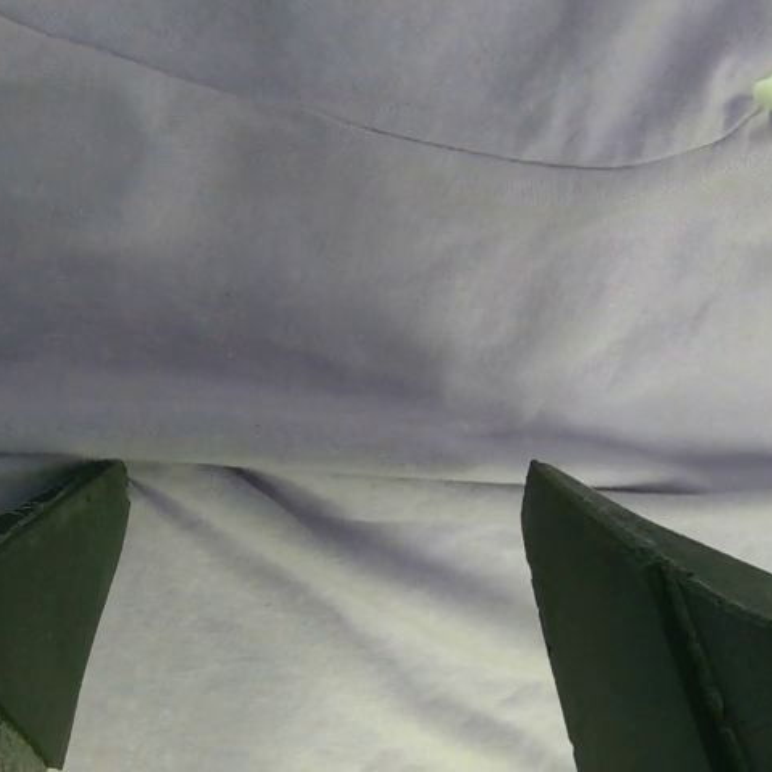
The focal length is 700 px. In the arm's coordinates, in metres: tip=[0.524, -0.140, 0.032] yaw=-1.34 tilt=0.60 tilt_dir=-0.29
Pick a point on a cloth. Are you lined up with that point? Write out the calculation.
Cloth: at (354, 253)
Spot straight below the gripper: (304, 452)
Gap right in the picture ≈ 0.012 m
Gap up in the picture ≈ 0.044 m
Picture right, in the arm's axes = (cos(yaw), sin(yaw)) = (cos(-1.34), sin(-1.34)) = (0.229, -0.973)
Picture up, in the arm's axes = (-sin(yaw), cos(yaw)) = (0.973, 0.229)
Move = gap right × picture right + gap up × picture up = 0.012 × (0.229, -0.973) + 0.044 × (0.973, 0.229) = (0.046, -0.002) m
New position = tip + move = (0.524, -0.140) + (0.046, -0.002) = (0.570, -0.142) m
Distance to move = √(0.046² + (-0.002)²) = 0.046 m
Lined up (within 0.02 m)? 0.046 ≥ 0.02, so no
